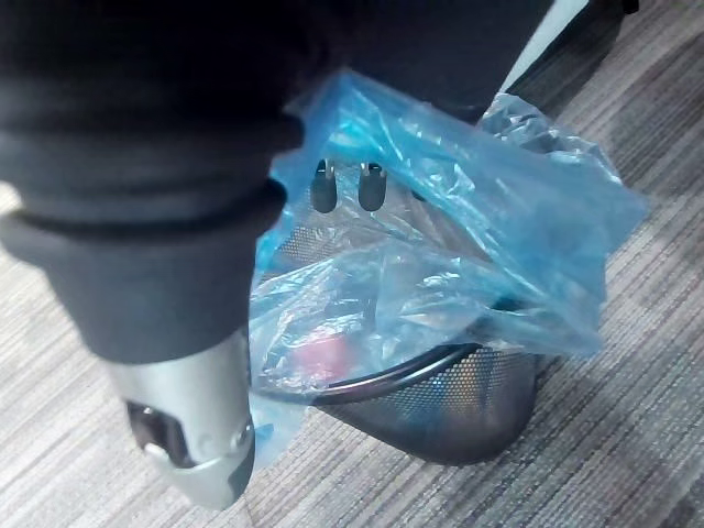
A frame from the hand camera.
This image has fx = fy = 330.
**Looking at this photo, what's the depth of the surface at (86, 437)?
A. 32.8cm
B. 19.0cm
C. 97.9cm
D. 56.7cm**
D

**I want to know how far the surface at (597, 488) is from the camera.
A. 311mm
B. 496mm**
A

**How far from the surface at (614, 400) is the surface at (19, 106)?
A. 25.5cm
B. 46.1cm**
B

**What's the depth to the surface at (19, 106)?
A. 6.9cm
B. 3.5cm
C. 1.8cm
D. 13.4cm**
A

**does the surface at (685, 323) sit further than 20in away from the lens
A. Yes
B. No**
B

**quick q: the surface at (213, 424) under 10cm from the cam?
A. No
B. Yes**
B

